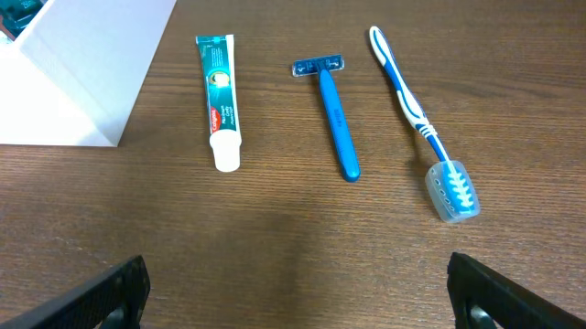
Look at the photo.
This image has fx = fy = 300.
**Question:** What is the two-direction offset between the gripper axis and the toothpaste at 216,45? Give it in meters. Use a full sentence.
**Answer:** The sideways and vertical offset from the gripper's axis to the toothpaste at 216,45 is 0.067 m left and 0.058 m up.

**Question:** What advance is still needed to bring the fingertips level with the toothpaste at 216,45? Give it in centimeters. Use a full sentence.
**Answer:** In the gripper's forward direction, the gap from the tips to the toothpaste at 216,45 measures 21.1 cm.

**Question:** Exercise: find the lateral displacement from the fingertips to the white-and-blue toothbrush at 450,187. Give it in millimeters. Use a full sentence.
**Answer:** To be in line with the white-and-blue toothbrush at 450,187, the fingertips should slide 94 mm right.

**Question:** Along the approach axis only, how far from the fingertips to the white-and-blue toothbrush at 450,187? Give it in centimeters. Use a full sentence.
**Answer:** Projected onto the approach axis, the distance from the fingertips to the white-and-blue toothbrush at 450,187 comes to 8.1 cm.

